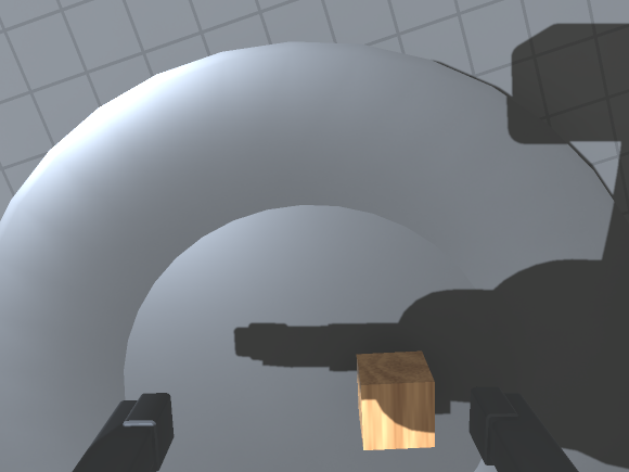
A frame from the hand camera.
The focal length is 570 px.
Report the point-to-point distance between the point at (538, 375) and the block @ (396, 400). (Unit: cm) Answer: Roughly 5.9 centimeters.
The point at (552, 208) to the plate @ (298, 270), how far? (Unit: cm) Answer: Roughly 9.0 centimeters.
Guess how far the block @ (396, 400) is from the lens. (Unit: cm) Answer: Roughly 19.0 centimeters.
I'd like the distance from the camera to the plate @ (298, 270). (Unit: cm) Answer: Roughly 20.6 centimeters.
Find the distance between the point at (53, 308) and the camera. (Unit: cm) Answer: Roughly 20.3 centimeters.
